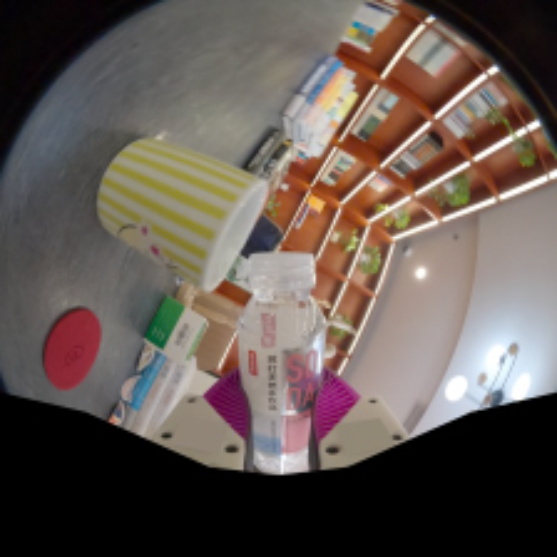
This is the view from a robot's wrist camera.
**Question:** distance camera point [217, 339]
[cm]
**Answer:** 99 cm from the camera.

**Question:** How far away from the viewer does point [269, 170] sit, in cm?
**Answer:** Depth: 39 cm.

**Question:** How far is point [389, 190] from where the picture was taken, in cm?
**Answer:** Estimated at 204 cm.

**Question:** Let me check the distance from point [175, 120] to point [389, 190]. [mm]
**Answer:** approx 2458 mm

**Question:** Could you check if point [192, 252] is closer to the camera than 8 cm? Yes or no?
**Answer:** no

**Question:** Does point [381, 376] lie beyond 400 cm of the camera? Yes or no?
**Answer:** no

